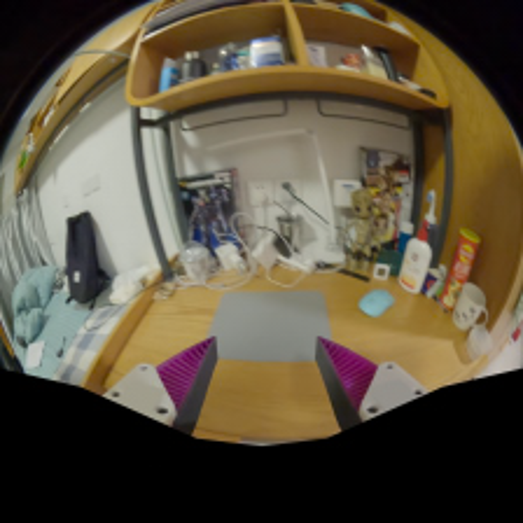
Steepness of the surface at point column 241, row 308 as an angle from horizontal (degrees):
1°
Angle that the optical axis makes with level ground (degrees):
30°
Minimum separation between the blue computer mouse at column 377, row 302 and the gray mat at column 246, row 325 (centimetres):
7.7 centimetres
